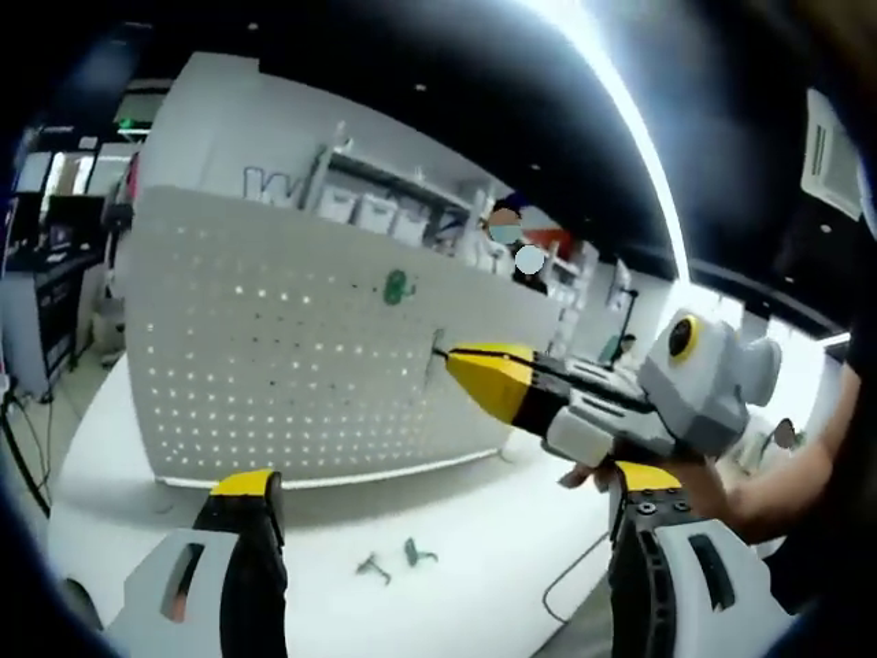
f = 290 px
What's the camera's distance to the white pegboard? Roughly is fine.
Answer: I'd estimate 0.30 meters.
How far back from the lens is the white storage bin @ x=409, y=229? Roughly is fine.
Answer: Approximately 2.38 meters.
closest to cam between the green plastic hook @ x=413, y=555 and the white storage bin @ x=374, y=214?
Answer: It looks like the green plastic hook is nearer.
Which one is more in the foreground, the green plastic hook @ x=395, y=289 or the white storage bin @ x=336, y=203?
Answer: The green plastic hook, I think.
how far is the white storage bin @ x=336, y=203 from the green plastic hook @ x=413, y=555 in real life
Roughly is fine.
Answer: The distance is about 2.19 meters.
